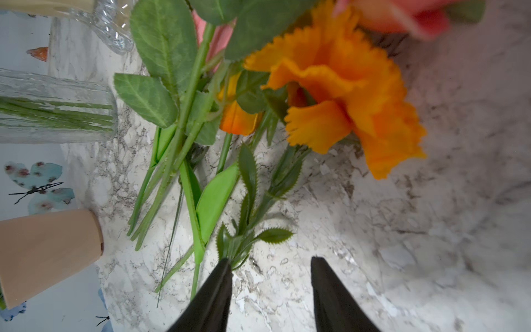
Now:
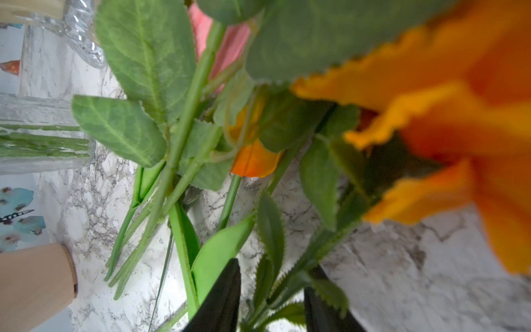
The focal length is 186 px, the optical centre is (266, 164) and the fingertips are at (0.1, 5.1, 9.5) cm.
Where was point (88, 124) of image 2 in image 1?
[124, 94]
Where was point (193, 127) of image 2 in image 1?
[196, 96]
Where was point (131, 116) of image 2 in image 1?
[154, 88]
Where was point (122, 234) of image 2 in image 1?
[142, 192]
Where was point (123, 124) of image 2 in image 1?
[148, 94]
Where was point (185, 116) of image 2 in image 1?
[190, 88]
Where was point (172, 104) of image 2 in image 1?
[181, 80]
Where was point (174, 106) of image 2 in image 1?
[182, 81]
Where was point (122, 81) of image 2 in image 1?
[147, 63]
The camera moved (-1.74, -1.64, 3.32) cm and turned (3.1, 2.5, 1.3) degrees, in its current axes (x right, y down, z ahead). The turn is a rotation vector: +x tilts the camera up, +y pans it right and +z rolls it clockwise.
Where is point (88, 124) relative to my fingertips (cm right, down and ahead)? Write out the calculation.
Match in image 1: (124, 94)
Lens distortion: small
With the camera's turn undone = (124, 94) rotated by (-3.1, -2.5, -1.3) degrees = (112, 106)
Shift in x = 112 - 88 = 24 px
Pixels from centre = 112 - 266 = -154 px
Depth = (focal length * move right - pixels from centre * move ahead) / shift = (186 * (-1.74) - (-154) * 3.32) / 24 = (-323.64 - (-511.28)) / 24 = 187.64 / 24 = 7.8 cm
Right of the camera = (x - centre x) * depth / focal length = (88 - 266) * 7.8 / 186 = -7.5 cm
Down from the camera = (y - centre y) * depth / focal length = (124 - 164) * 7.8 / 186 = -1.7 cm
From the fingertips = (right, down, depth) - fingertips = (-7.5, -1.7, 7.8) - (0.1, 5.1, 9.5) = (-7.6, -6.8, -1.7) cm
Between the fingers? no
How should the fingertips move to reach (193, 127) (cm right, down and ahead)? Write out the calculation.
Match in image 1: (196, 96)
Lens distortion: small, but non-square pixels can throw off triangulation
Depth by eye ~ 8.0 cm
Right of the camera = (x - centre x) * depth / focal length = (193 - 266) * 8.0 / 186 = -3.1 cm
Down from the camera = (y - centre y) * depth / focal length = (127 - 164) * 8.0 / 186 = -1.6 cm
From the fingertips = (right, down, depth) - fingertips = (-3.1, -1.6, 8.0) - (0.1, 5.1, 9.5) = (-3.2, -6.7, -1.5) cm
Between the fingers? no
